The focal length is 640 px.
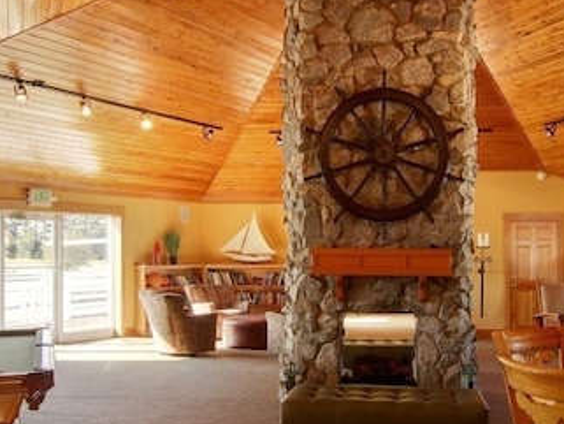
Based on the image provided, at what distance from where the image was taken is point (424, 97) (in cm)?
526

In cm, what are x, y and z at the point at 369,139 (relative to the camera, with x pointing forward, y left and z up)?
(526, -73, 59)

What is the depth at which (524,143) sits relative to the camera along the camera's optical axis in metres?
9.33

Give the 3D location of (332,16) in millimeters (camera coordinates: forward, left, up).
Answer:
(5432, -442, 1632)

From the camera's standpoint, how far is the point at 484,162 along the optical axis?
9.88 m

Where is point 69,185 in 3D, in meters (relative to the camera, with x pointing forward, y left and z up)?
(9.43, 2.97, 0.36)

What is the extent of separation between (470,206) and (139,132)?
497 cm

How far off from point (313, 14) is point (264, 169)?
4.98 meters

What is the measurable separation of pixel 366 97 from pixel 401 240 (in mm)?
1205

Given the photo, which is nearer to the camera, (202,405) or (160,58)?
(202,405)

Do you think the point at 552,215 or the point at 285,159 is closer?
the point at 285,159

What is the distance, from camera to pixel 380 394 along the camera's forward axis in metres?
4.46

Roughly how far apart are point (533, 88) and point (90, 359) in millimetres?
6572

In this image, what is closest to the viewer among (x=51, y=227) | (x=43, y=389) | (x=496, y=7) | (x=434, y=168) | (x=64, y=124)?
(x=43, y=389)

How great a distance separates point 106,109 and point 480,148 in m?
5.37

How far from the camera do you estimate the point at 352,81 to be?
17.6 feet

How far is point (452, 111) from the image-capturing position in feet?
17.1

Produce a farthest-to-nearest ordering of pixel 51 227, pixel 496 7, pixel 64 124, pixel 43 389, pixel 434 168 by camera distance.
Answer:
pixel 51 227, pixel 64 124, pixel 496 7, pixel 434 168, pixel 43 389

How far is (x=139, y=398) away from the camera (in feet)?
20.4

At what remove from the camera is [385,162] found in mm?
5207

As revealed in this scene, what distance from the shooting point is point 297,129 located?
17.8 ft

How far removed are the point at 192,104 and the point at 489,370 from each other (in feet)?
16.3

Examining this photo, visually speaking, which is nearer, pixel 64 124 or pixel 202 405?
pixel 202 405
